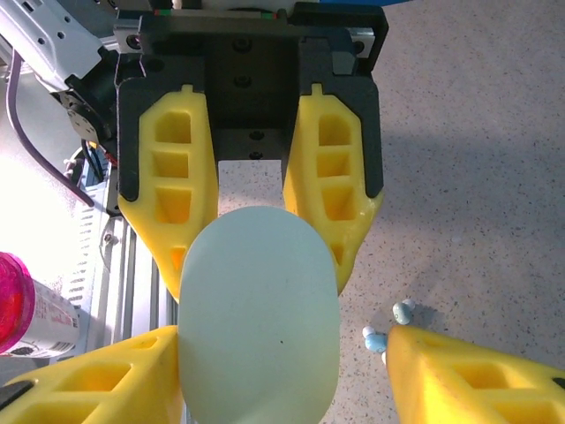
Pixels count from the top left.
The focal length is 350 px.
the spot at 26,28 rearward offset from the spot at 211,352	22.7 cm
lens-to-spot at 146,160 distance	10.2 cm
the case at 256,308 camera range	8.4 cm
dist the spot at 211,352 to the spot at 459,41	62.9 cm
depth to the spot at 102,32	64.9 cm
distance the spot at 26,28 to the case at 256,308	37.2 cm
